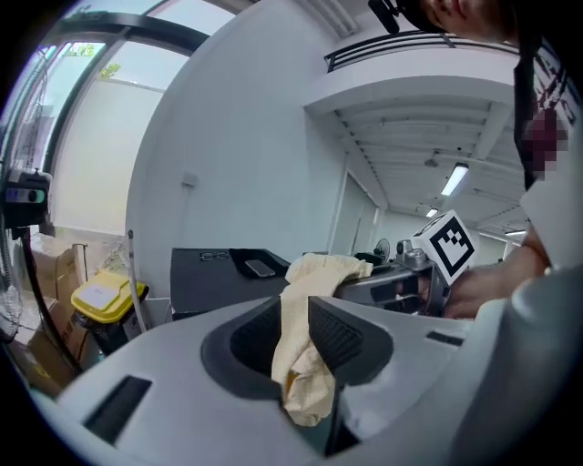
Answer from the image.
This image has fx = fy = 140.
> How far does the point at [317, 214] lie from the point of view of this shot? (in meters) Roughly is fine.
1.82 m
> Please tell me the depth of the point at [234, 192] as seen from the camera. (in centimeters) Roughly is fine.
100 cm
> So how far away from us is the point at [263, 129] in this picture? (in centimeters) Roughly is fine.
102 cm
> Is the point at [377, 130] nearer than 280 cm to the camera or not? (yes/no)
yes
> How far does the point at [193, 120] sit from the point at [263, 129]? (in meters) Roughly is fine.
0.57 m
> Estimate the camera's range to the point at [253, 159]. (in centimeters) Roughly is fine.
104 cm
